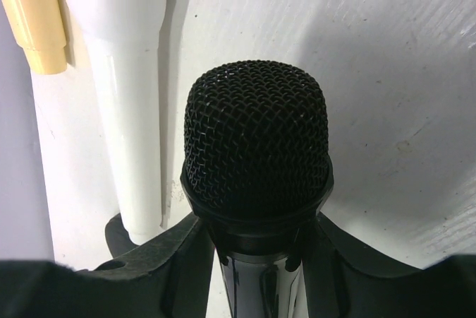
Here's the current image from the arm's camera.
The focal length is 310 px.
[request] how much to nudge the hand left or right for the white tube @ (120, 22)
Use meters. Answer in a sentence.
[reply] The side-to-side move that centers the gripper on the white tube @ (120, 22) is 0.062 meters left.
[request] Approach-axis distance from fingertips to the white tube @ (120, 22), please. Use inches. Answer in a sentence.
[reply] Counting only the direction the gripper points, the white tube @ (120, 22) is ahead of the jaw tips by 2.3 inches.
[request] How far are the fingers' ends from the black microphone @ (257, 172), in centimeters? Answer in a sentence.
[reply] Measured at the fingertips, my distance to the black microphone @ (257, 172) is 5.8 centimeters.
